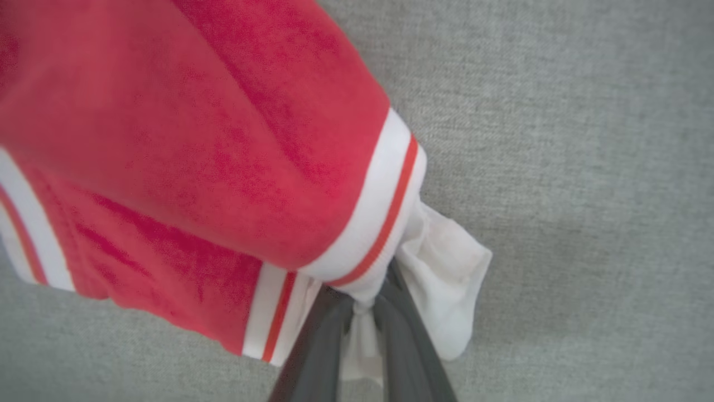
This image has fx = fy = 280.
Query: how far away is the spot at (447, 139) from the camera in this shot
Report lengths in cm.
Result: 9.1 cm
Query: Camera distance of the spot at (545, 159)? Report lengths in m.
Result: 0.091 m
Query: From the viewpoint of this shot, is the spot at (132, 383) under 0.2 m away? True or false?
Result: True
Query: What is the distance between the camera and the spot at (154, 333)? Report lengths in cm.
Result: 10.7 cm
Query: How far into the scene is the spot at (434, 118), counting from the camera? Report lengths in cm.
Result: 9.0 cm
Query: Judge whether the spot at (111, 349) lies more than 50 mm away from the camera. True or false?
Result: True
